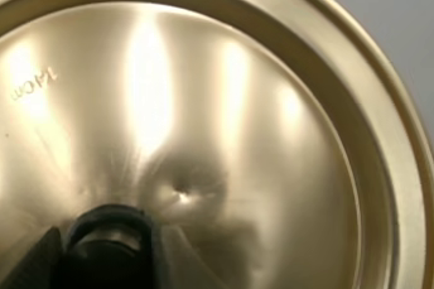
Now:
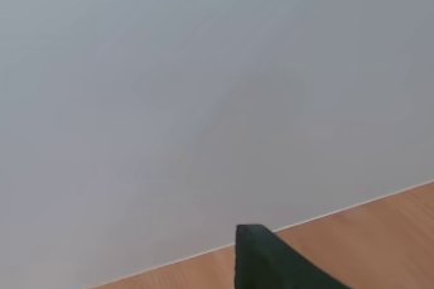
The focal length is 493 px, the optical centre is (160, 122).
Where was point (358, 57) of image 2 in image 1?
out of view
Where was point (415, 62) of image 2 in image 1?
out of view
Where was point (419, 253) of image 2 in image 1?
out of view
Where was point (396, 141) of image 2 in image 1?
out of view
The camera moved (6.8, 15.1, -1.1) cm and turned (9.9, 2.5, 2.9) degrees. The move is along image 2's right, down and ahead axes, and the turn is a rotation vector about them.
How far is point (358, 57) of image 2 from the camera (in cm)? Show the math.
Same point in image 1: out of view, so can't triangulate
Depth ≈ 41.9 cm
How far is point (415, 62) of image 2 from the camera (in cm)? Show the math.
Same point in image 1: out of view, so can't triangulate
Depth ≈ 43.1 cm
